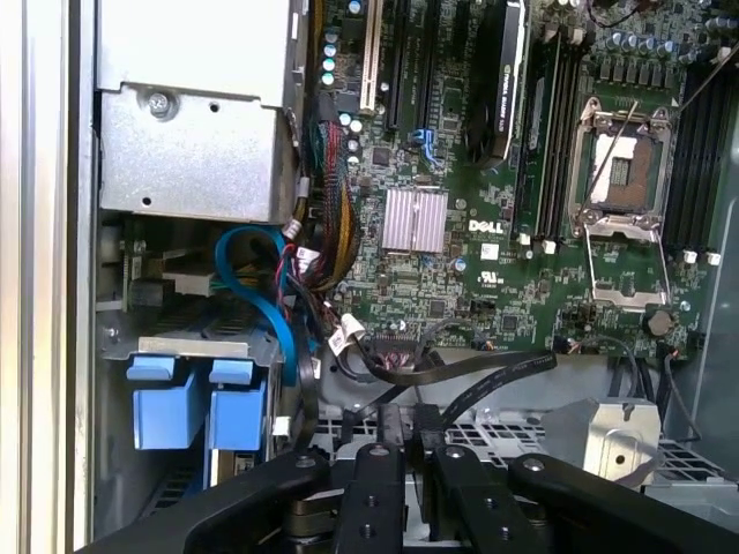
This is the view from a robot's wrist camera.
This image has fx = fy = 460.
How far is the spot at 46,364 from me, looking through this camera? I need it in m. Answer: approximately 0.328 m
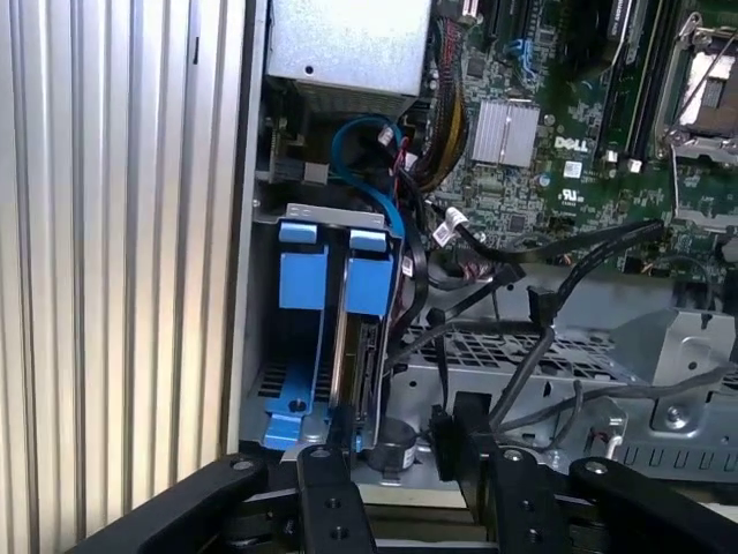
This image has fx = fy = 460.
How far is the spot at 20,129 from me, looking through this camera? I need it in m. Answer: approximately 0.327 m
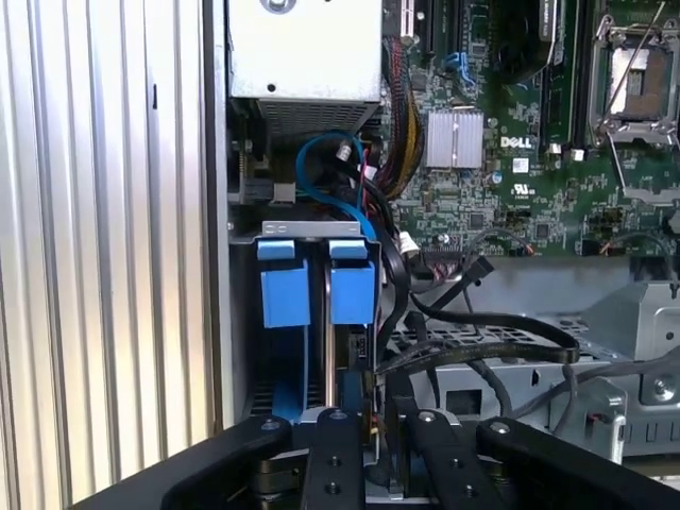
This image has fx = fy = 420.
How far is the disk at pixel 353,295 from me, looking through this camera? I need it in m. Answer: approximately 0.193 m
